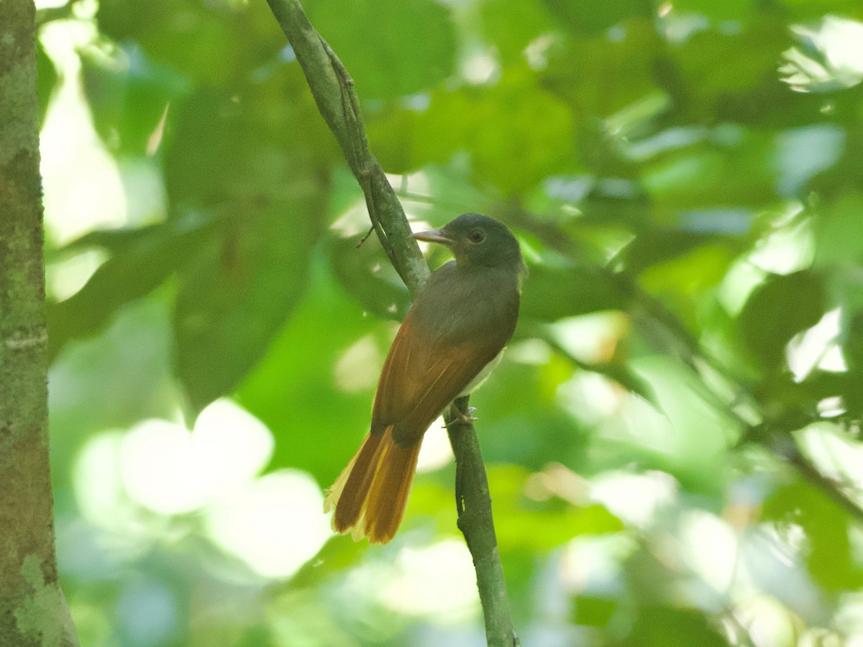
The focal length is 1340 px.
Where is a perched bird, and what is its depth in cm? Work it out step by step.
Position in the image: (432, 368)
Opposite edges: (352, 534), (502, 223)
Span in pixels = sqrt((502 - 352)^2 + (534 - 223)^2) = 345 px
Real span ≈ 16.5 cm
Depth = focal length * real span / span in pixels = 1340 * 16.5 / 345 = 64.1 cm
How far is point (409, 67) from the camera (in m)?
0.711
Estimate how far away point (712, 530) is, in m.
0.930
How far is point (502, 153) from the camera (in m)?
0.734
